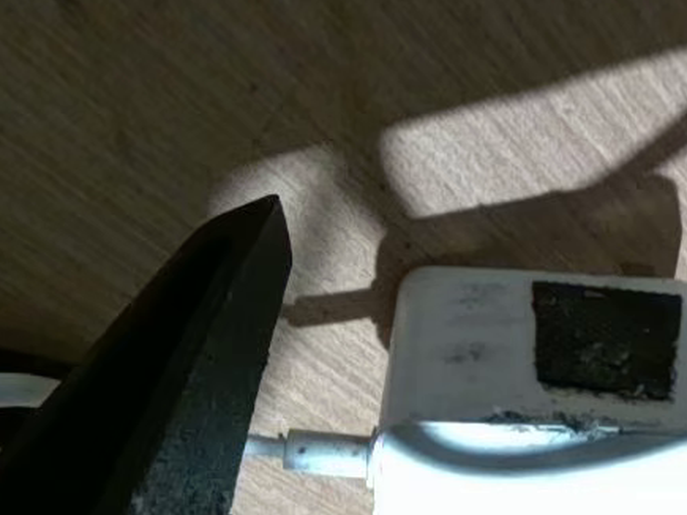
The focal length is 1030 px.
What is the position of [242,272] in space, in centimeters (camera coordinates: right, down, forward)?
(-1.0, 0.2, 11.6)

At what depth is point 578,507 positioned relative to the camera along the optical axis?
0.143 meters

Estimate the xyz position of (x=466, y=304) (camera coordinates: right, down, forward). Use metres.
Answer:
(0.020, 0.007, 0.165)

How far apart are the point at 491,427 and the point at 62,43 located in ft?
0.253

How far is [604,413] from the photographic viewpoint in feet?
0.466

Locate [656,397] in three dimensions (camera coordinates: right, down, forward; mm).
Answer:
(45, 20, 145)

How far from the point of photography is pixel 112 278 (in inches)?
6.66

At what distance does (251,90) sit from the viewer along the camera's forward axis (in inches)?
6.23

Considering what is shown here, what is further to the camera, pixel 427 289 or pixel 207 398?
pixel 427 289

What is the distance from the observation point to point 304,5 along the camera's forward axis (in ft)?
0.504

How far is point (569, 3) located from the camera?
0.161m

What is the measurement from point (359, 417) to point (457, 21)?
7.7cm

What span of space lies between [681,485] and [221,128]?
0.279 ft

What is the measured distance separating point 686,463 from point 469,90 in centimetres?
6.8

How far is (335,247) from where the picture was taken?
0.575ft

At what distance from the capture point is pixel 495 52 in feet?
0.534

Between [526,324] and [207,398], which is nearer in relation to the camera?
[207,398]

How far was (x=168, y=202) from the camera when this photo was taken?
165 millimetres

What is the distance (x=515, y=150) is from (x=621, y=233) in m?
0.030

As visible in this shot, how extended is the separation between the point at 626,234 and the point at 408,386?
0.060 meters
